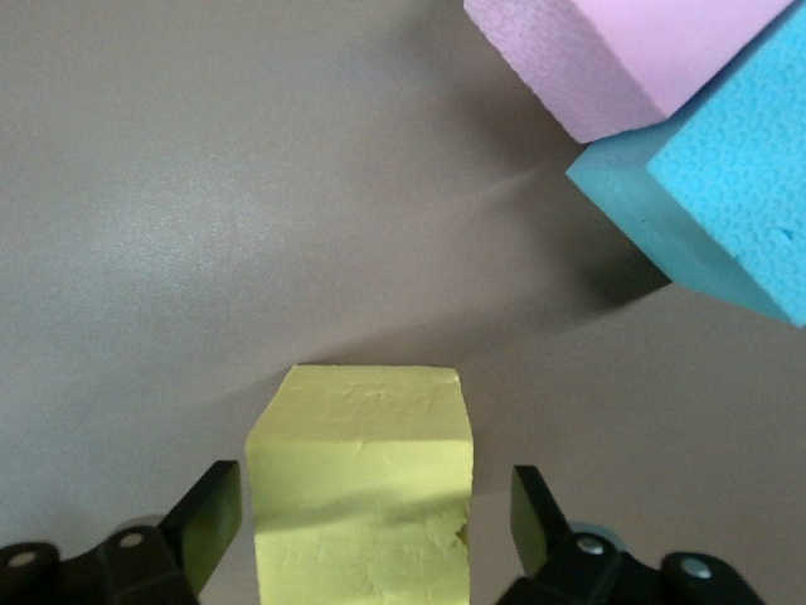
The light blue block at 703,188 lies to the gripper's right.
The yellow block at 359,450 has a depth from the camera of 13.2 centimeters.
To center on the purple block at 611,66, the arm must translate right.
To center the yellow block at 359,450 on the tool axis, the gripper moves 0.2 centimeters to the left and 2.6 centimeters up.
